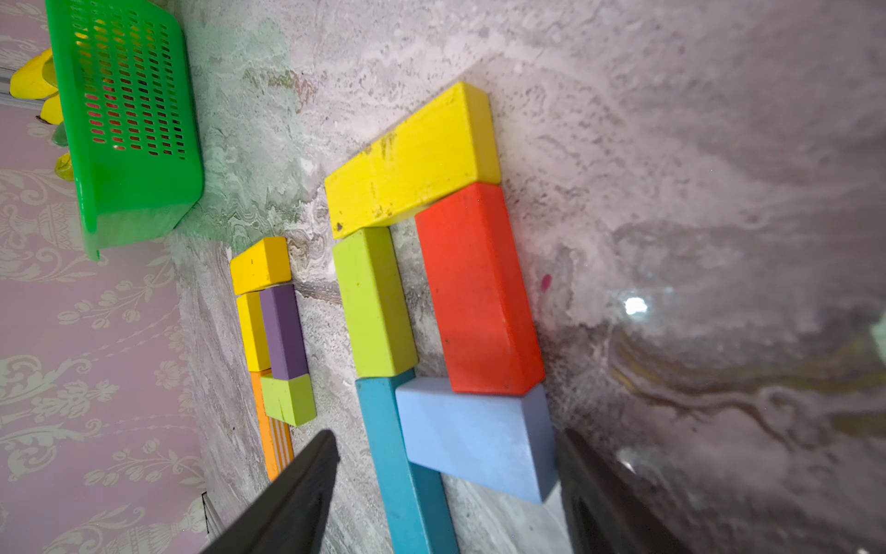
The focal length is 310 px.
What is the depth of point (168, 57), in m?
0.334
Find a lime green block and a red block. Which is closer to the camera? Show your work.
Lime green block: pixel (374, 301), depth ≈ 13.4 cm
Red block: pixel (475, 280), depth ≈ 9.5 cm
Depths: 9.5 < 13.4
Answer: red block
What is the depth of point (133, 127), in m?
0.301
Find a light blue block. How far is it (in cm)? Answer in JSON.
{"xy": [481, 437], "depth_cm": 10.1}
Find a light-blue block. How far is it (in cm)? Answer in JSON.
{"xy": [416, 508], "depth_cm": 12.8}
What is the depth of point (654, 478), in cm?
8.2
